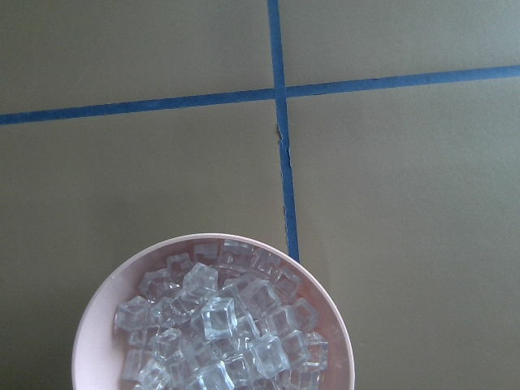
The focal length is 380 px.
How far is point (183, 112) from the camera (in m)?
0.36
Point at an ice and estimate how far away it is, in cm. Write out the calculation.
Location: (219, 316)
Endpoints: (216, 298), (222, 337)
Span in the image = √((222 - 216)² + (337 - 298)²) = 39 px
Real span ≈ 2.9 cm
Distance from the camera = focal length × real span / span in the image = 380 × 2.9 / 39 = 28.3 cm
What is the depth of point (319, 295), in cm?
27.1
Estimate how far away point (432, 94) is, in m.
0.35
